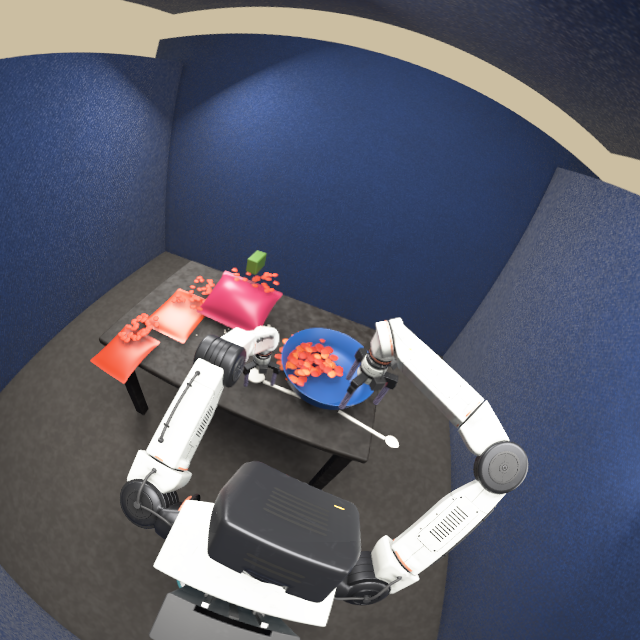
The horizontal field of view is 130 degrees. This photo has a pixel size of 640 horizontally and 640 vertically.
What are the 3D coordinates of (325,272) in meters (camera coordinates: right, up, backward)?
(0.052, 0.452, -2.665)

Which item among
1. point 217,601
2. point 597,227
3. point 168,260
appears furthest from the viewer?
point 168,260

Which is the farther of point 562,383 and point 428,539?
point 562,383

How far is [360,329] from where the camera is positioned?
1667 millimetres

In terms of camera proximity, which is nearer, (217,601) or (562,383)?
(217,601)

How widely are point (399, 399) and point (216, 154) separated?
274.6cm

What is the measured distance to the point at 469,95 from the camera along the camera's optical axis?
4.716ft

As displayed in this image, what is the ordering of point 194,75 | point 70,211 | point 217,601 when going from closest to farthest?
point 217,601, point 70,211, point 194,75

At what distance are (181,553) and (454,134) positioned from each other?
258.0cm

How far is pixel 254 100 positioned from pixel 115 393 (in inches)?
99.50

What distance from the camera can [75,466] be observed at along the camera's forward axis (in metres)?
1.094

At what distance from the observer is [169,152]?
2.237 meters

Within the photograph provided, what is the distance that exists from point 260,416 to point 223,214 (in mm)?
2169

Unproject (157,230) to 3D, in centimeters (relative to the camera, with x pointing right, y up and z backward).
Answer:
(-179.8, 99.0, -266.8)

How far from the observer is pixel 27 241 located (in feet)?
3.733

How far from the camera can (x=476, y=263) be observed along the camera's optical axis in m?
2.219

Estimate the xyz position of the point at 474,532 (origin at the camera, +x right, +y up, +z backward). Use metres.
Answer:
(0.956, -1.315, -1.216)

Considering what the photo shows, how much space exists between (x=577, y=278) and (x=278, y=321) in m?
1.829

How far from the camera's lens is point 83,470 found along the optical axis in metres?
1.104

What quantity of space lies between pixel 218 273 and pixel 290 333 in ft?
2.141

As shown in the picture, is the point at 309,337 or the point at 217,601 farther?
the point at 309,337

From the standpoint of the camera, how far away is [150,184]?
7.300ft

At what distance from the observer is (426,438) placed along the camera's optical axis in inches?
79.83
